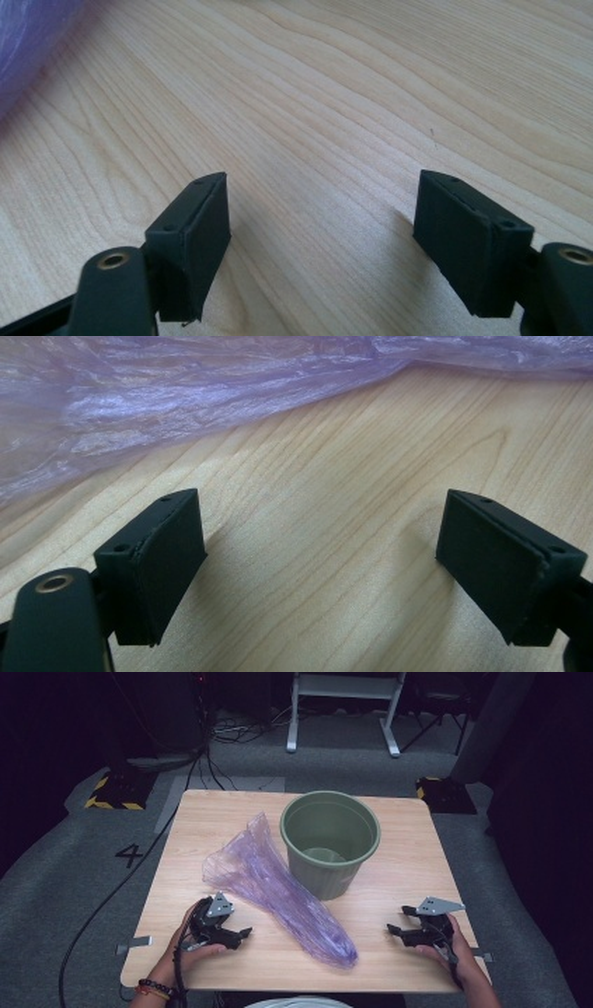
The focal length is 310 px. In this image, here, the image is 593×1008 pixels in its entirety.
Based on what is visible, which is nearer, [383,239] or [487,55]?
[383,239]

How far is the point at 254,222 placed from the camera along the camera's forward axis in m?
0.108

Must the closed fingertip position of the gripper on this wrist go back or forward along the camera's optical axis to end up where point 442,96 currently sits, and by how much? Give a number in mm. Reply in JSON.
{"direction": "forward", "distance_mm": 26}

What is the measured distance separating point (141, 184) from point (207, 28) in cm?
9.6

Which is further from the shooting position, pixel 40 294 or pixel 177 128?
pixel 177 128

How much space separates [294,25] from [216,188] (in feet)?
0.395

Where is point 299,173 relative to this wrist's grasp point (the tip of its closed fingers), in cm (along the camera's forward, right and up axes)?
(0.6, -0.7, 0.5)

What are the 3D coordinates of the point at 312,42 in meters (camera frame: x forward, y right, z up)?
(0.158, 0.009, 0.065)

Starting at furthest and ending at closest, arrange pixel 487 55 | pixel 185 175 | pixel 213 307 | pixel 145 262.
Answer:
pixel 487 55 > pixel 185 175 > pixel 213 307 > pixel 145 262

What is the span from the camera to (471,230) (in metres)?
0.067

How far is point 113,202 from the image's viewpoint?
0.367 feet

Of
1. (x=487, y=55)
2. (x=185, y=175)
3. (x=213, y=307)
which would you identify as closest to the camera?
(x=213, y=307)

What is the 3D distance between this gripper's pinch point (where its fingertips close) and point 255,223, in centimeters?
2.7

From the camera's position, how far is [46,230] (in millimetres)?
106

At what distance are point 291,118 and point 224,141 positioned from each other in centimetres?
3.0

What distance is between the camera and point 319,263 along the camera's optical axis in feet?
0.327

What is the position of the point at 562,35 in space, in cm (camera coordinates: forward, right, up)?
(16.0, 14.1, 7.0)

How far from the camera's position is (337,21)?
0.548ft

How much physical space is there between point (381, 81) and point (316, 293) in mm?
99

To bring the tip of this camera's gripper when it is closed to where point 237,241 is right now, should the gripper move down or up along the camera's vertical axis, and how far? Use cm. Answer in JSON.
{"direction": "down", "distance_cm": 1.9}

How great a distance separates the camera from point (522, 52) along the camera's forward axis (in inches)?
6.06

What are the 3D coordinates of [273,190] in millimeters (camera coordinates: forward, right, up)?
(114, -8, -9)

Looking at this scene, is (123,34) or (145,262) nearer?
(145,262)

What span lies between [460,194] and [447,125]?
0.214 ft

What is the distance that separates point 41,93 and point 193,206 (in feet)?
0.413

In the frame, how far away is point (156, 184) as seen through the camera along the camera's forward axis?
116mm

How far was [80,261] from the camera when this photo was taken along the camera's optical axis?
0.101 metres
